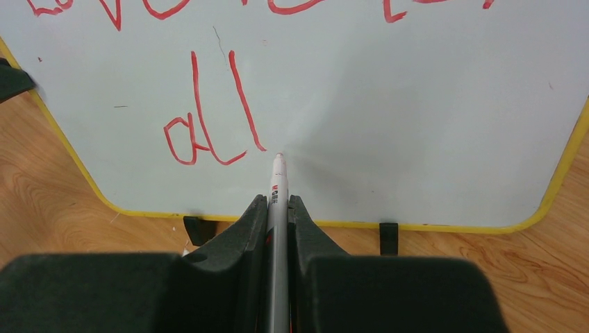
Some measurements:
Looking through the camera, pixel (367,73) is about 6.2 in away.
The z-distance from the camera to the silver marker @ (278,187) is 5.9 in.
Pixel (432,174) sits 7.3 in from the camera.
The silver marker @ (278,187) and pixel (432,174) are 4.0 in apart.
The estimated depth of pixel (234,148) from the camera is 8.2 in.
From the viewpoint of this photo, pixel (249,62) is 6.7 in away.
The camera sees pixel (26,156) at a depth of 14.6 in.
